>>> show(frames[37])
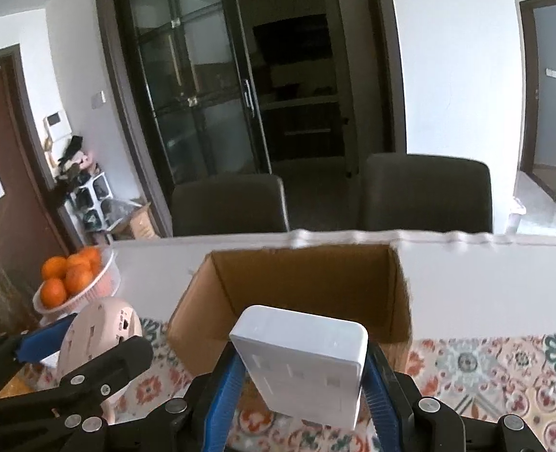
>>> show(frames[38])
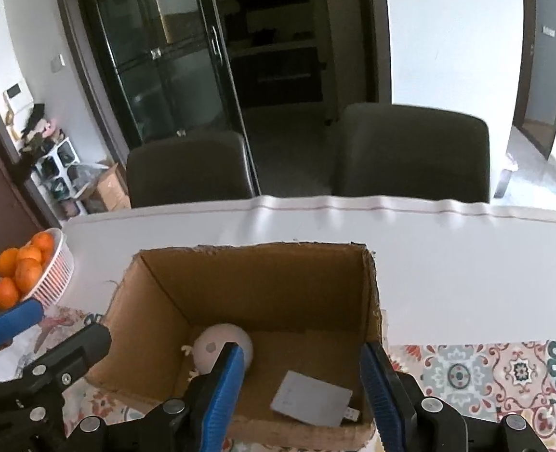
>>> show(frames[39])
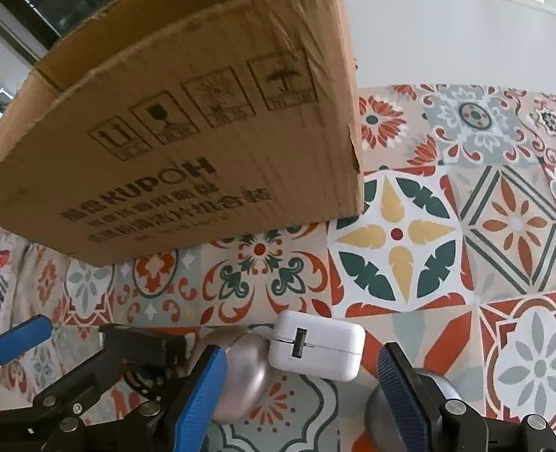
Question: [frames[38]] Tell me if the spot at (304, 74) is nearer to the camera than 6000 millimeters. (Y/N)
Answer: Y

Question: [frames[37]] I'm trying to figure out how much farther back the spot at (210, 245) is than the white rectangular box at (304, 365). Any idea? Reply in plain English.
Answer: Looks like 623 millimeters.

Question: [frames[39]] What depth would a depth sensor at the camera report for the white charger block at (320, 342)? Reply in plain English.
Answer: Maybe 126 millimeters.

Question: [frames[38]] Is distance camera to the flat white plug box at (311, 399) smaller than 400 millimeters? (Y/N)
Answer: Y

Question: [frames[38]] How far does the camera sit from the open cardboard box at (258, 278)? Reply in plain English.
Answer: Its depth is about 275 millimeters.

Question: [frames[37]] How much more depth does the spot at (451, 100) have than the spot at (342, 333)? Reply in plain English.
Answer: 1005 millimeters, approximately.

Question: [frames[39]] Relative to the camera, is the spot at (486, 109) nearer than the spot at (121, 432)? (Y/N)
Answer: N

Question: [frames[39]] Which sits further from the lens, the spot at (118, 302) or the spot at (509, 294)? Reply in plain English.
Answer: The spot at (118, 302) is more distant.

